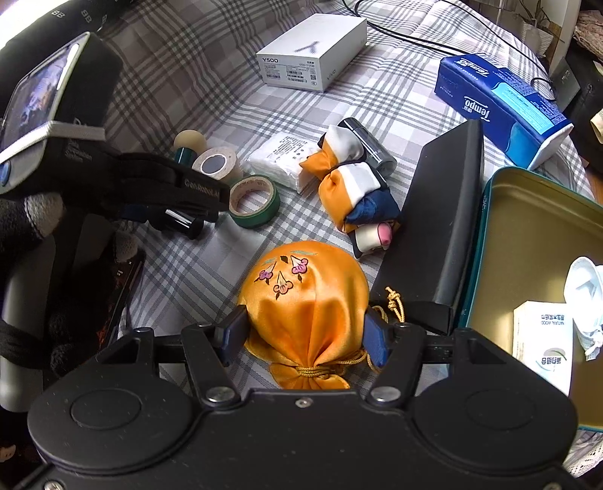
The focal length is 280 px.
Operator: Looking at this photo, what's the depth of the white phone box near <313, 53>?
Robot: 0.278 meters
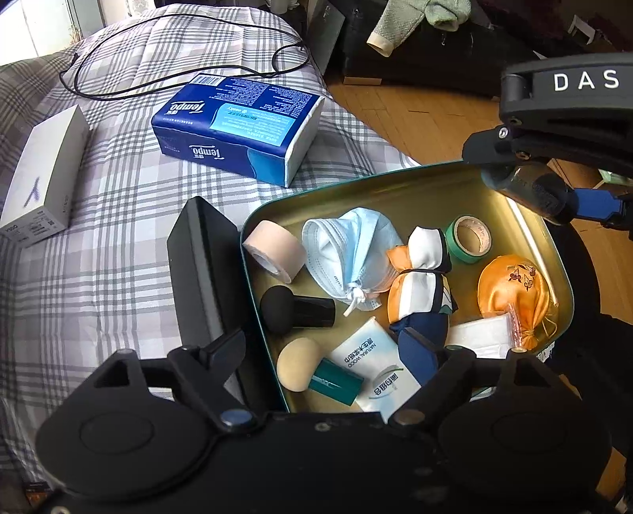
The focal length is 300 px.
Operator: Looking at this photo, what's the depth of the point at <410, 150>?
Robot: 0.883 meters
